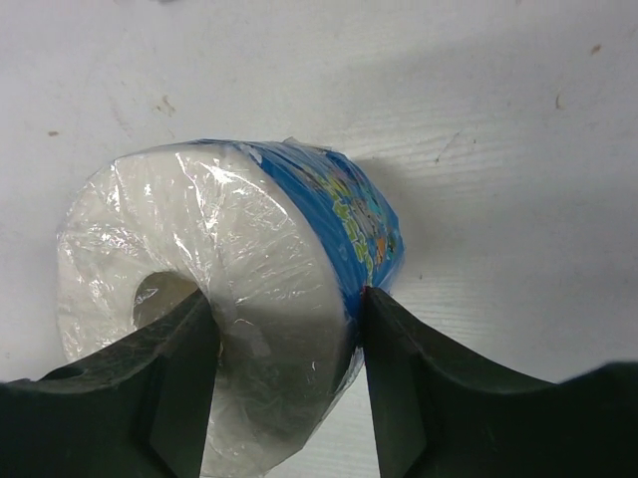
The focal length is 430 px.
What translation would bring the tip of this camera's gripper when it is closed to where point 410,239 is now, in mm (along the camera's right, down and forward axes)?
(64, -18, 113)

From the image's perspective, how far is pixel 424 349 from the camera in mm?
88

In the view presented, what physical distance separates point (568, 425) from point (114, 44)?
0.380 meters

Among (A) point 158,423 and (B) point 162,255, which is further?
(B) point 162,255

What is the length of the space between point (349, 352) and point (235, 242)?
0.044 meters

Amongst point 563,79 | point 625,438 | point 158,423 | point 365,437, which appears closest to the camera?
point 625,438

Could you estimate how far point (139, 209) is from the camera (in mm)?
127

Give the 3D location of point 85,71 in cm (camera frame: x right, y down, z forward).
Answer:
(-19.1, -13.7, 34.2)

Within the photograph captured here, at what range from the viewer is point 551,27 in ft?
0.735

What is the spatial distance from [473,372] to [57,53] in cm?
41.2

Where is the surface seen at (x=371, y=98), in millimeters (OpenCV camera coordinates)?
(31, -85, 261)

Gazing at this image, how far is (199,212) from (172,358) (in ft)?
0.163

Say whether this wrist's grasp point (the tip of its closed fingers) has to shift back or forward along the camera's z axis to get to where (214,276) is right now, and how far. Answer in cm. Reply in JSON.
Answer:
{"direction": "back", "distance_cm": 2.7}

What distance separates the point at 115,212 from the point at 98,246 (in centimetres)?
1.3

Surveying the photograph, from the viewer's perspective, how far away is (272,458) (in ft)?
0.426

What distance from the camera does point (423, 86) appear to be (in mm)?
250

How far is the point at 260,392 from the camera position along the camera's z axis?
0.125 meters

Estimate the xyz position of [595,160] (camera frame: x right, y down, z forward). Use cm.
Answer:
(14.0, -4.0, 22.4)

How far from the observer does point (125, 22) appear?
322mm

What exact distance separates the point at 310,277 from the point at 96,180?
74 mm

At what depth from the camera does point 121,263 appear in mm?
132

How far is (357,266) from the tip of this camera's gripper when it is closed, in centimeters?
2.9

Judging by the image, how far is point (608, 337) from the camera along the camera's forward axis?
23.0 cm

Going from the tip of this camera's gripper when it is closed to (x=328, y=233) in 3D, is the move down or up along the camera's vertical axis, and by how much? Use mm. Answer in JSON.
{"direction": "up", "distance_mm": 19}

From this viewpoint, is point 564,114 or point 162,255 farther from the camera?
point 564,114

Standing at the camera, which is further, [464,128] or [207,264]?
[464,128]

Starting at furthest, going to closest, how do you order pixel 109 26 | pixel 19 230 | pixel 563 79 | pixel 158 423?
pixel 19 230, pixel 109 26, pixel 563 79, pixel 158 423
